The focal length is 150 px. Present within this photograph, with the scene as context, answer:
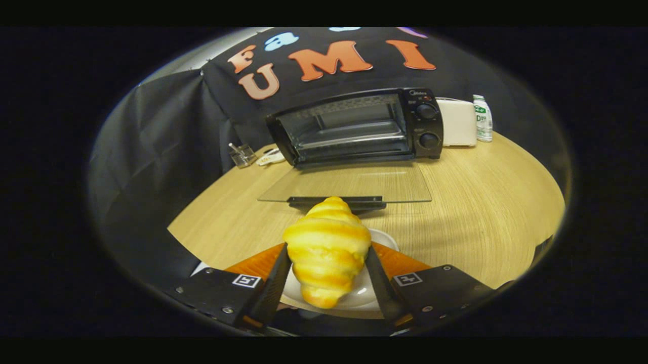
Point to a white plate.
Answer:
(360,287)

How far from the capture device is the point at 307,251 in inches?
4.53

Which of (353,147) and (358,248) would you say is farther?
(353,147)

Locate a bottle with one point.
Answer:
[483, 119]

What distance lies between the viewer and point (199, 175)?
80.9 centimetres

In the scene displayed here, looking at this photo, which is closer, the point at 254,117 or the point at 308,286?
the point at 308,286

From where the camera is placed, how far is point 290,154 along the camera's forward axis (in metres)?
0.369

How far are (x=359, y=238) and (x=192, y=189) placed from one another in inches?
42.64

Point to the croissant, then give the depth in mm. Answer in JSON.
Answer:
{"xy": [327, 250], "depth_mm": 110}

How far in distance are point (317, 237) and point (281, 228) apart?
15.6 centimetres

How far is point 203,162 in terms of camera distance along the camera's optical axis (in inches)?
31.62

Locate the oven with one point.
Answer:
(354,126)

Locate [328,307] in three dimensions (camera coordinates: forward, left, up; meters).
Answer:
(0.101, -0.018, -0.082)

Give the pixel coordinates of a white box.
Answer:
[458,121]

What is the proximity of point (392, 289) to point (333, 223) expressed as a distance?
71 mm

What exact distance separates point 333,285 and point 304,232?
0.049 meters

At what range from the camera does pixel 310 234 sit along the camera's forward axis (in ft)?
0.384

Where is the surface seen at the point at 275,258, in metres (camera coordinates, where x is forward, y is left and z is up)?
(0.117, 0.025, -0.041)

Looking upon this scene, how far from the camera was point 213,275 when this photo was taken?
0.244 ft

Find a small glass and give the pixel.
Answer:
(242,154)

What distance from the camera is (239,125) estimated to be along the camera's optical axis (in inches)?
34.74

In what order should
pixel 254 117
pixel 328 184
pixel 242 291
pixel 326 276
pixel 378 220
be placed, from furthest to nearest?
1. pixel 254 117
2. pixel 328 184
3. pixel 378 220
4. pixel 326 276
5. pixel 242 291

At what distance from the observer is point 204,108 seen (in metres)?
0.657
